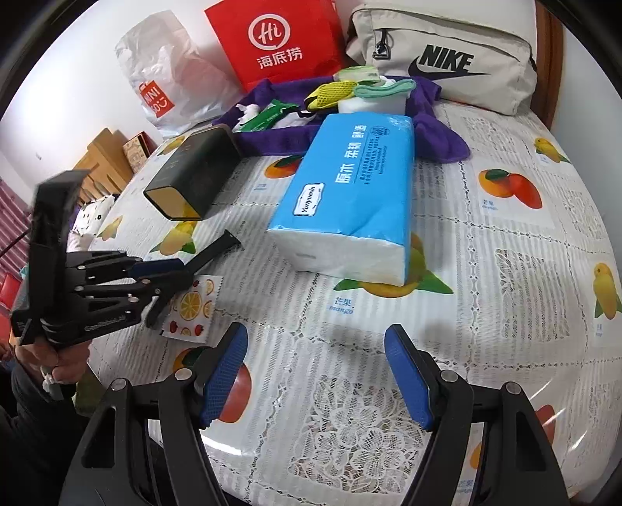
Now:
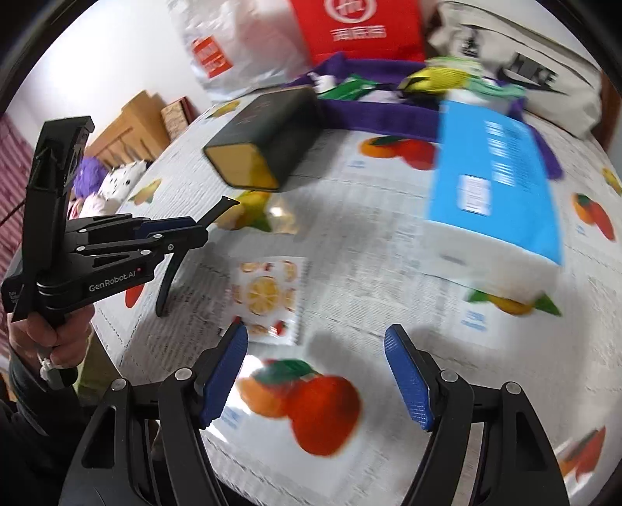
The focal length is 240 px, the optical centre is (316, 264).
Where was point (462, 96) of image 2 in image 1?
[349, 105]
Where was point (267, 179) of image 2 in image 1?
[192, 211]
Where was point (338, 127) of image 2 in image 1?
[252, 155]
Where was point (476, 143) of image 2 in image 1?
[334, 151]
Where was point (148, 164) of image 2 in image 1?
[115, 199]
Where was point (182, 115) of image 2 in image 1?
[142, 150]
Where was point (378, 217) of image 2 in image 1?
hidden
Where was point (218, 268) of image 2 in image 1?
hidden
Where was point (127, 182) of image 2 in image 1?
[99, 216]
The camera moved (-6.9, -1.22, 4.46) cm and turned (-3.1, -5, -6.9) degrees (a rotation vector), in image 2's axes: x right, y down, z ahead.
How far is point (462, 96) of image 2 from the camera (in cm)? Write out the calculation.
Match in image 1: (349, 105)
Lens distortion: too large to triangulate
Depth ~ 16.0 cm
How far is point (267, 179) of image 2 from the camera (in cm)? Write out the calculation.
Match in image 1: (192, 211)
Lens distortion: too large to triangulate
Depth ~ 21.0 cm
